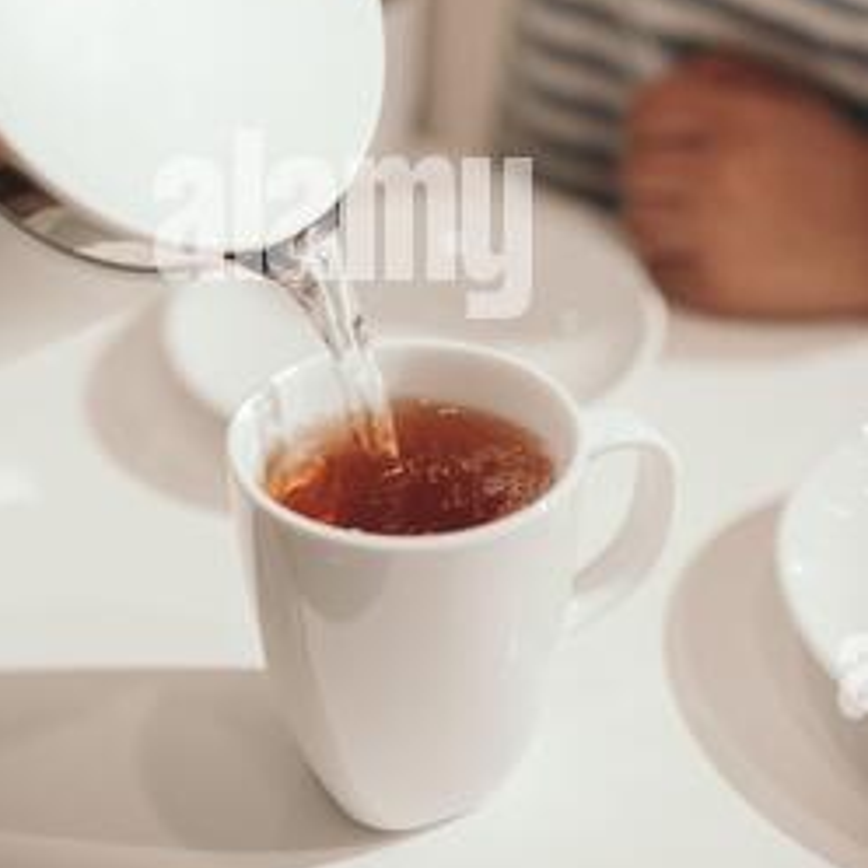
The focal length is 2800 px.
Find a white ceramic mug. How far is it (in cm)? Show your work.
Pixel: (432, 603)
Edge pixels: (341, 803), (526, 365)
Apparent span = √((526 − 341)² + (803 − 365)²) = 475 px
True span ≈ 11.0 cm
Distance = focal length × true span / apparent span = 2800 × 11.0 / 475 = 64.8 cm
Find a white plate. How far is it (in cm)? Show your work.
Pixel: (554, 330)
Edge pixels: (166, 341), (659, 299)
Apparent span = √((659 − 166)² + (341 − 299)²) = 495 px
True span ≈ 15.3 cm
Distance = focal length × true span / apparent span = 2800 × 15.3 / 495 = 86.5 cm
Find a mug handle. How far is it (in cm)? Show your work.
Pixel: (635, 523)
Edge pixels: (593, 621), (645, 425)
Apparent span = √((645 − 593)² + (621 − 425)²) = 203 px
True span ≈ 5.0 cm
Distance = focal length × true span / apparent span = 2800 × 5.0 / 203 = 69.0 cm
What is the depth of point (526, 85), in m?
1.08
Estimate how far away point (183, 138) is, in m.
0.61
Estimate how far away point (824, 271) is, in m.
0.89
